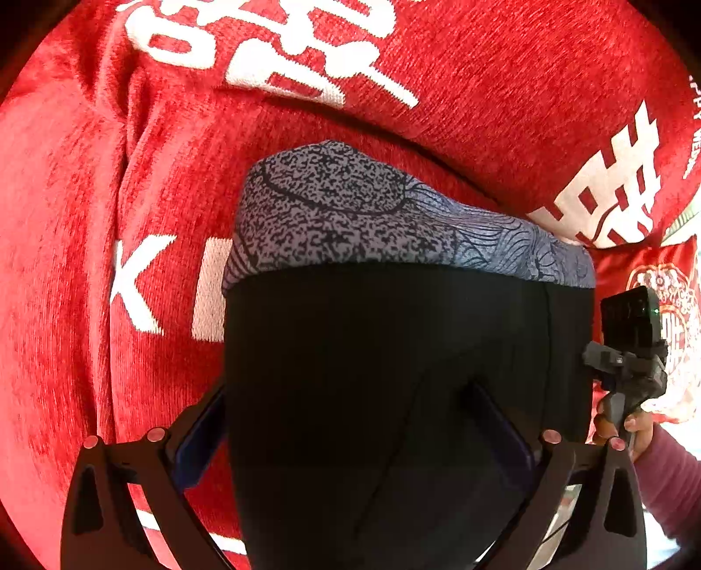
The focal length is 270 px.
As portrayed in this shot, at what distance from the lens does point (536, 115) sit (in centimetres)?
12.1

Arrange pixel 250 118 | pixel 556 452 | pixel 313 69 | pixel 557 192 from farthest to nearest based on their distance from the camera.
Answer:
pixel 557 192, pixel 250 118, pixel 313 69, pixel 556 452

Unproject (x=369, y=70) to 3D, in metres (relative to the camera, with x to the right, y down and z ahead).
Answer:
(0.008, -0.112, 0.099)

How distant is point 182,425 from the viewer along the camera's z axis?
65 mm

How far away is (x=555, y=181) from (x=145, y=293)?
1.033 feet

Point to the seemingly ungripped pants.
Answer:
(385, 395)

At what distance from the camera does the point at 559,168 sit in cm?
16.5

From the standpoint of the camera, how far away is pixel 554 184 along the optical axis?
0.18 meters

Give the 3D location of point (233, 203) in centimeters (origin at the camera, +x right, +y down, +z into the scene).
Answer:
(-6.2, -4.9, 12.5)

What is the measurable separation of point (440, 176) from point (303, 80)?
132mm

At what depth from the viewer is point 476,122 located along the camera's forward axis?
12.8 centimetres

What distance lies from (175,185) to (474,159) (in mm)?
188

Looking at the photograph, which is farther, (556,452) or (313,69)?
(313,69)

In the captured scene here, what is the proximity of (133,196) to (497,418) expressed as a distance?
0.655ft

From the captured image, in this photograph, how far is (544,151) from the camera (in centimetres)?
14.8

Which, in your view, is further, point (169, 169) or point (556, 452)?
point (169, 169)

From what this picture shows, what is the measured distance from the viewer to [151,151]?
110mm

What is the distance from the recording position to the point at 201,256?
11.7 centimetres
